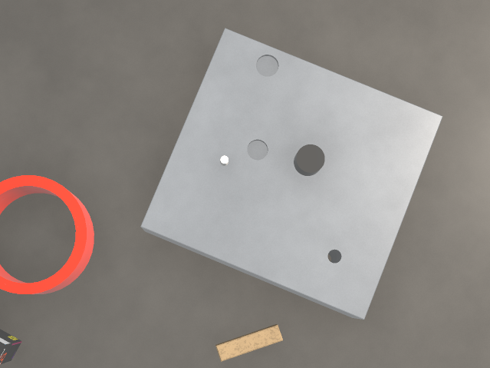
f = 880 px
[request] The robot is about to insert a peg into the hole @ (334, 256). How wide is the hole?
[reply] Approximately 1 centimeter
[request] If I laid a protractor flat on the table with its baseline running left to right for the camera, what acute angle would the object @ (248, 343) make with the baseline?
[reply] Approximately 19°
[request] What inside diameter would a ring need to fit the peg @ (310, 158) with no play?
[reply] Approximately 2 centimeters
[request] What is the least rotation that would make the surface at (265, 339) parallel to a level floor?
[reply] Approximately 0°
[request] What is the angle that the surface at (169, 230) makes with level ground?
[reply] Approximately 0°
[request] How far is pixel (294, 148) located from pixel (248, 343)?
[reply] Approximately 16 centimeters
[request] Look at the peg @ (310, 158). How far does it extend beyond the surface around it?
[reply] Approximately 2 centimeters
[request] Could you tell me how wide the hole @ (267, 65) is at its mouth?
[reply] Approximately 2 centimeters
